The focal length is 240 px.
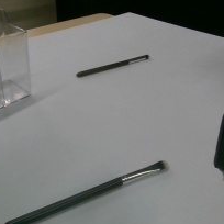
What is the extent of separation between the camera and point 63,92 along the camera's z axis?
32.1 centimetres

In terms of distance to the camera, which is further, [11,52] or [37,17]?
[37,17]

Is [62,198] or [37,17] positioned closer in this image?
[62,198]

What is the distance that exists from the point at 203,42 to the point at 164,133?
34.2 cm

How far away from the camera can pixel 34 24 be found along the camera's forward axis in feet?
5.711

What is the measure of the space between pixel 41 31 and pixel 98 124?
39.7 cm

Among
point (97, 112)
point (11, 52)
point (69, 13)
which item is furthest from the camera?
point (69, 13)

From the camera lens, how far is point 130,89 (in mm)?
348

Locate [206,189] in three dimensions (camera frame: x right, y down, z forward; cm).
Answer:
(8.2, 6.8, 22.4)

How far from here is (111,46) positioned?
0.472m

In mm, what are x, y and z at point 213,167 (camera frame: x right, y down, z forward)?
(97, 54, 246)

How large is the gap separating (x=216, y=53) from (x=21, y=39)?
38.9 centimetres

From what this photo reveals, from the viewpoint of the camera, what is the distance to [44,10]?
5.765 feet

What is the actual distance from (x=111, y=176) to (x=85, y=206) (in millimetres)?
39

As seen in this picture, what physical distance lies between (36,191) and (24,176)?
0.066 feet

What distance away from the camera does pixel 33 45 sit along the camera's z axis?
0.441m

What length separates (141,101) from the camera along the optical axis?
1.072 ft

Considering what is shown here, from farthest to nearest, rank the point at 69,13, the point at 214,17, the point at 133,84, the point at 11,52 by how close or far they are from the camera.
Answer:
the point at 69,13 → the point at 214,17 → the point at 133,84 → the point at 11,52

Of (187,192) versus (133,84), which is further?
(133,84)

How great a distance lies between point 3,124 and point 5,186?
0.274ft

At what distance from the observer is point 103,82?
35.5cm

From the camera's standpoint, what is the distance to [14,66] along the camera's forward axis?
0.263 meters

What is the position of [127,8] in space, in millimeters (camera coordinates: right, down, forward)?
(82, -558, 1290)
